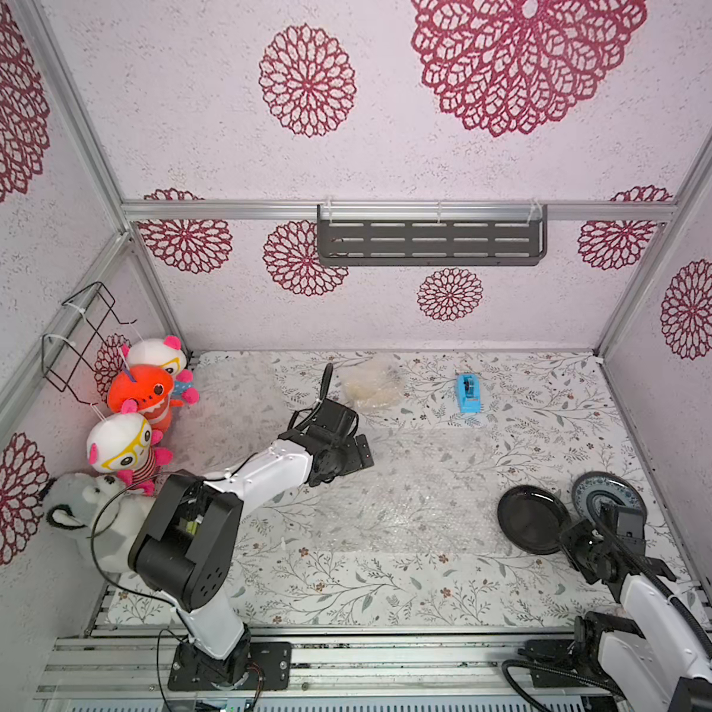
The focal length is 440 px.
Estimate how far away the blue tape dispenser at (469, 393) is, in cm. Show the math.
Real size ≈ 11.0 cm
Edges: (469, 371), (469, 415)
Size in the image = 415 − 371 = 44 px
Distance = focal length × real size / size in the image = 440 × 11.0 / 44 = 110.0 cm
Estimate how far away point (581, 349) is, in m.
1.273
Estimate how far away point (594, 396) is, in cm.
115.0
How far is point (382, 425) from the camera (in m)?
1.088
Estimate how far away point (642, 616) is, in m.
0.564
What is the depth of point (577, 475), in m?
1.000
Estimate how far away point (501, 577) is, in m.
0.858
